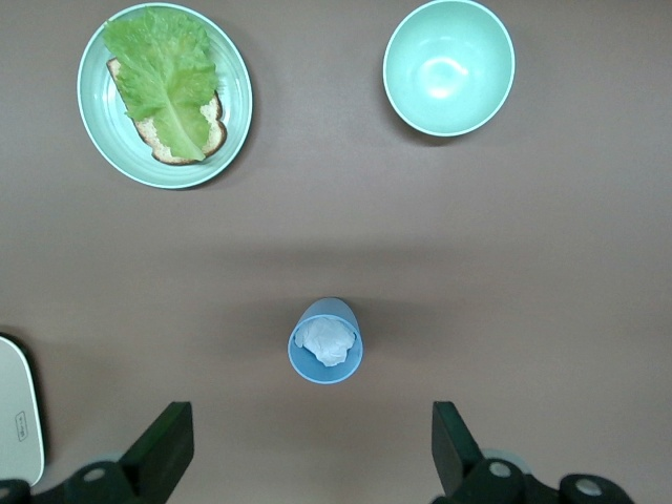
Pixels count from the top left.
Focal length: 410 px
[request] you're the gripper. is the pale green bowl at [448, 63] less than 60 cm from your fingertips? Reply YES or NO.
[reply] YES
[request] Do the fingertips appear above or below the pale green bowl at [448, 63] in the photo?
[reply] below
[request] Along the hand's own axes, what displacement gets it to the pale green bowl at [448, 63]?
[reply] 13.3 cm right / 25.2 cm up / 31.3 cm forward
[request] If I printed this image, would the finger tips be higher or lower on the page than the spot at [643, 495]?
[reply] higher
